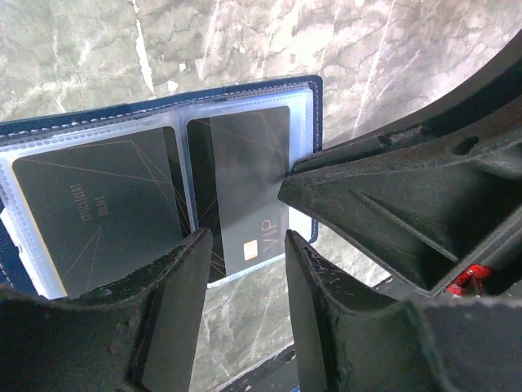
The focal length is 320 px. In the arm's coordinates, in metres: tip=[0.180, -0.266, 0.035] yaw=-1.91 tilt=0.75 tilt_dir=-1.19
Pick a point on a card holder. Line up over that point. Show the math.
Card holder: pixel (106, 187)
Spot straight below the gripper: (237, 219)
Error right in the image ≈ -0.057 m
Error up in the image ≈ 0.031 m
Image right, in the arm's axes = (cos(yaw), sin(yaw)) = (cos(-1.91), sin(-1.91)) = (-0.333, -0.943)
Image up, in the arm's axes = (-sin(yaw), cos(yaw)) = (0.943, -0.333)
Move = error right · image right + error up · image up = -0.057 · (-0.333, -0.943) + 0.031 · (0.943, -0.333) = (0.048, 0.043) m
New position = tip + move = (0.180, -0.266) + (0.048, 0.043) = (0.228, -0.223) m
Length of the move = √(0.048² + 0.043²) = 0.064 m
Lined up before the move (within 0.02 m)? 0.064 ≥ 0.02, so no
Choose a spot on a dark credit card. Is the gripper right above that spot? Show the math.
Dark credit card: pixel (240, 149)
Spot straight below the gripper: (237, 219)
Error right in the image ≈ 0.002 m
Error up in the image ≈ 0.038 m
Image right, in the arm's axes = (cos(yaw), sin(yaw)) = (cos(-1.91), sin(-1.91)) = (-0.333, -0.943)
Image up, in the arm's axes = (-sin(yaw), cos(yaw)) = (0.943, -0.333)
Move = error right · image right + error up · image up = 0.002 · (-0.333, -0.943) + 0.038 · (0.943, -0.333) = (0.035, -0.015) m
New position = tip + move = (0.180, -0.266) + (0.035, -0.015) = (0.215, -0.281) m
Length of the move = √(0.035² + (-0.015)²) = 0.038 m
Lined up (within 0.02 m)? 0.038 ≥ 0.02, so no
